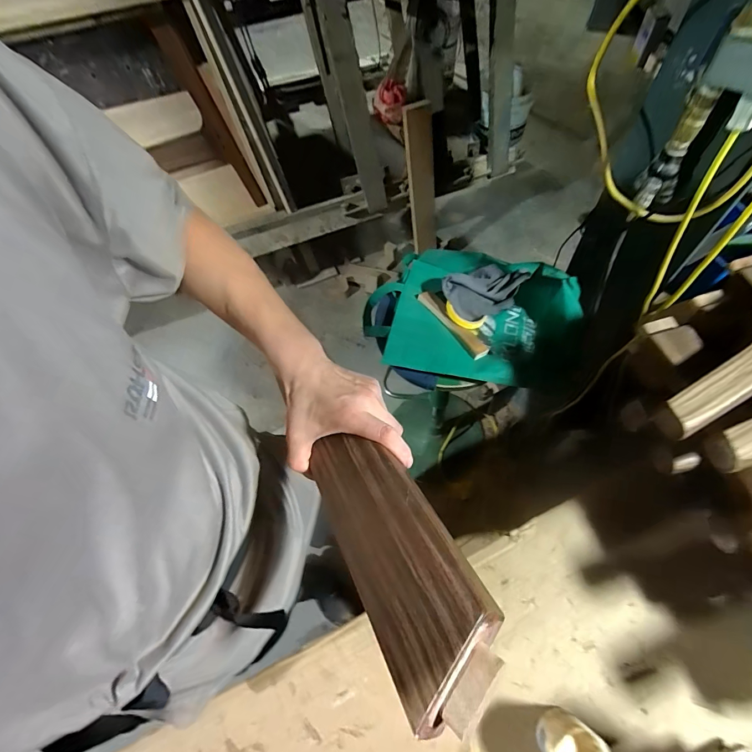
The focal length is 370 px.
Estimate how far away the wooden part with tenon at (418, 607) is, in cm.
30.2
